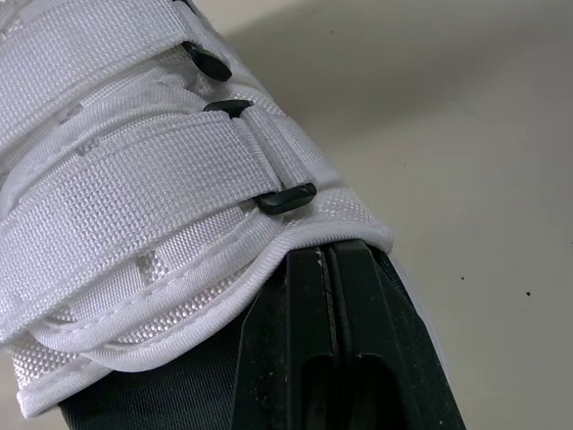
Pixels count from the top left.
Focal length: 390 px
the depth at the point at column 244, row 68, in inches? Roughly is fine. 4 inches
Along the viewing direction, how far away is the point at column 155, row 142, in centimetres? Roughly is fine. 8 centimetres
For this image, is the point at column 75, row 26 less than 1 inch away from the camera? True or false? False
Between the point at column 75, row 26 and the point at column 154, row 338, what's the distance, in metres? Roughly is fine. 0.07 metres
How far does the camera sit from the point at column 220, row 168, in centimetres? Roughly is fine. 8 centimetres
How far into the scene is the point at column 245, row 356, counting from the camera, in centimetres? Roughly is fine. 6 centimetres
